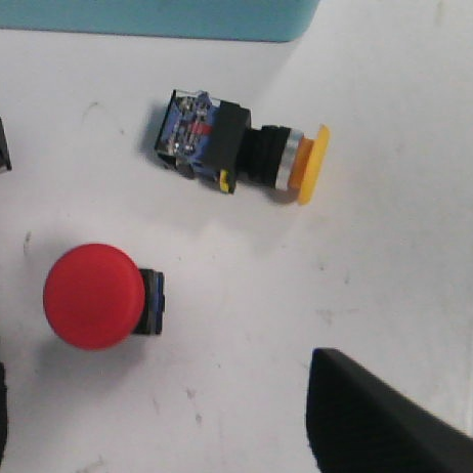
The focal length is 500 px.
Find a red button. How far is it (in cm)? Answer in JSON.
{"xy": [94, 294], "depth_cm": 18.6}
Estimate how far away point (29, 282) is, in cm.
26.7
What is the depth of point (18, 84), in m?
0.29
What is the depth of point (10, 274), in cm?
26.9
